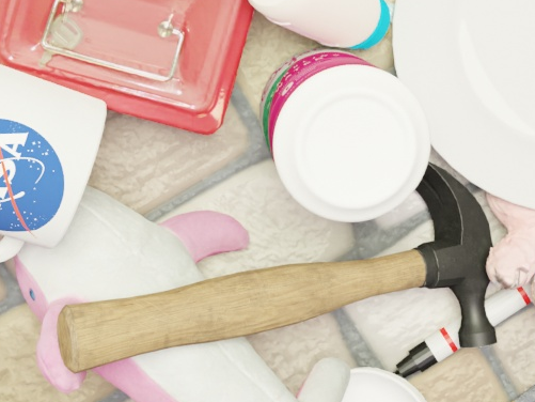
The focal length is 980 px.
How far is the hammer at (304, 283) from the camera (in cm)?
61.6
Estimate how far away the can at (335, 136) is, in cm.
60.9
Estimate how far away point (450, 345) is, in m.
0.712
